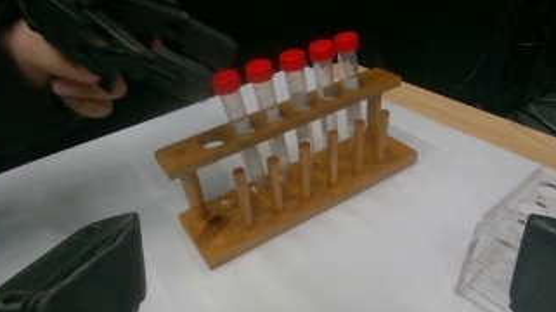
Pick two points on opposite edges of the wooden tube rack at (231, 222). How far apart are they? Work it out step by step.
Actual size: about 19.3 cm
Opposite edges: (190, 206), (385, 129)
Size in pixels = sqrt((385 - 190)^2 + (206 - 129)^2) = 210 px
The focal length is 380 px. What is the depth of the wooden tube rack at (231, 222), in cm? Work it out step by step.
Distance = focal length * actual size / size in pixels = 380 * 19.3 / 210 = 34.9 cm
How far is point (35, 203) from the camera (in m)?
0.401
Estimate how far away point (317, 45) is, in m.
0.317
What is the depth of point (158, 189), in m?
0.404
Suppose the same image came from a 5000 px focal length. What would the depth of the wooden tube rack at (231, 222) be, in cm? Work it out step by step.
Distance = focal length * actual size / size in pixels = 5000 * 19.3 / 210 = 459.5 cm
